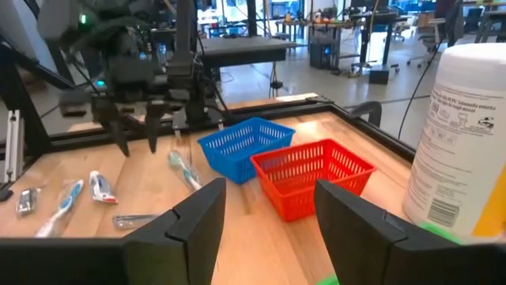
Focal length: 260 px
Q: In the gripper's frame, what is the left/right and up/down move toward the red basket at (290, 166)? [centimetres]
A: Shift 5.5 cm to the right and 13.3 cm down.
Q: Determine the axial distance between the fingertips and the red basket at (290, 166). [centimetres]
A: About 29.7 cm, forward only.
